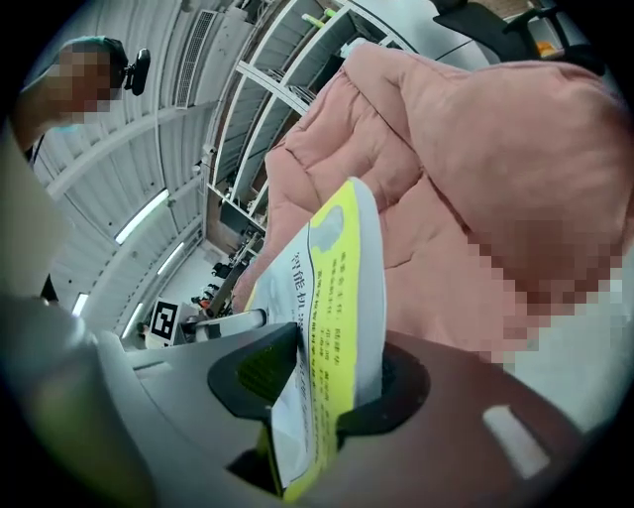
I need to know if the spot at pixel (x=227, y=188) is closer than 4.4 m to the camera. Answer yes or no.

Yes.

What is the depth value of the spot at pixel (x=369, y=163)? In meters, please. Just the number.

0.42

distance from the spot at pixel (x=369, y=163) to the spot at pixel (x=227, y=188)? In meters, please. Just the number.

2.66

